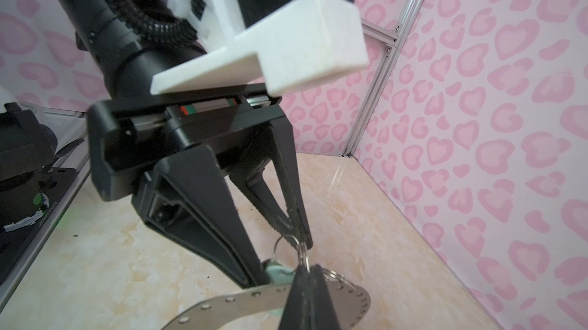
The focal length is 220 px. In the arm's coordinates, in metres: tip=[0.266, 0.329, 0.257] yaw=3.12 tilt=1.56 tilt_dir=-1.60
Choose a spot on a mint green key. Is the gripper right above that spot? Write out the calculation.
Mint green key: at (278, 271)
Going straight down, the gripper lands: below the picture
Gap right in the picture ≈ -0.011 m
Gap up in the picture ≈ 0.012 m
Picture right, in the arm's axes = (cos(yaw), sin(yaw)) = (cos(3.12), sin(3.12)) = (-1.000, 0.022)
Picture up, in the arm's axes = (-sin(yaw), cos(yaw)) = (-0.022, -1.000)
Move = gap right × picture right + gap up × picture up = -0.011 × (-1.000, 0.022) + 0.012 × (-0.022, -1.000) = (0.011, -0.012) m
Goal = tip + move = (0.266, 0.329) + (0.011, -0.012) = (0.277, 0.317) m
Distance to move = √(0.011² + (-0.012)²) = 0.016 m
Lined up (within 0.02 m)? 0.016 < 0.02, so yes
